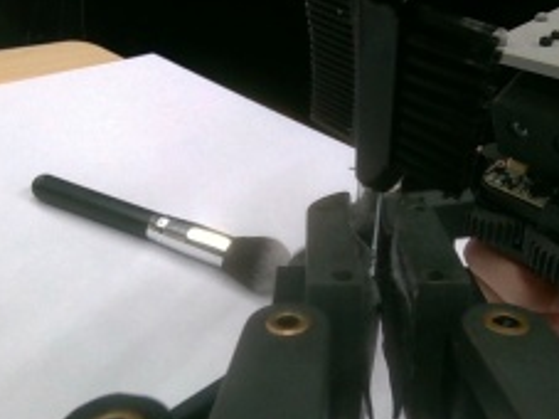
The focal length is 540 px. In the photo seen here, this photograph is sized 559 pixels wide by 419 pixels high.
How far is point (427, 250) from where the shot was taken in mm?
83

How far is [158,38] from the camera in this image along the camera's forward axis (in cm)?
127.6

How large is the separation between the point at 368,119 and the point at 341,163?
1.354 feet

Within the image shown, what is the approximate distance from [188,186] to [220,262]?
9.7 cm

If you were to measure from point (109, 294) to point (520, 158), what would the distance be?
0.215 metres

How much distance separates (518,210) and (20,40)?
1.408 metres

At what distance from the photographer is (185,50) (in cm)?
123.9

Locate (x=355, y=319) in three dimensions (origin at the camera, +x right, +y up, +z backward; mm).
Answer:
(11, -16, -78)

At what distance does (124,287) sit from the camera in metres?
0.299

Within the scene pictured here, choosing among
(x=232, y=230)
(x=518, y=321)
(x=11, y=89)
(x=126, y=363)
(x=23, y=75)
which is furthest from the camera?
(x=23, y=75)

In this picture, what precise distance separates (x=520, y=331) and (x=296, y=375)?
1.18 inches

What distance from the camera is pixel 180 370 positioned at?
261 mm

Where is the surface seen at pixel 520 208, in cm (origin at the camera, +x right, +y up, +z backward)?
(9.4, 0.0, -20.2)

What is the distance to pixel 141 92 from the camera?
51.2cm

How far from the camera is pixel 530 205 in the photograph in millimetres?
198

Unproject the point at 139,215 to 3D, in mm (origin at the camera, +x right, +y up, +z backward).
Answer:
(-84, -4, -330)

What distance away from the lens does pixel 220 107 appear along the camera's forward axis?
532mm

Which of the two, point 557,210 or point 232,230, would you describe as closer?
point 557,210

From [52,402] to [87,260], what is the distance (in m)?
0.094

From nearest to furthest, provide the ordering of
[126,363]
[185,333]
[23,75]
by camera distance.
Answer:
[126,363] → [185,333] → [23,75]

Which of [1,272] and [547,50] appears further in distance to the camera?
[1,272]

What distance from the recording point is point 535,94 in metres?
0.192

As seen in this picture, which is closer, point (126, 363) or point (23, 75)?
point (126, 363)
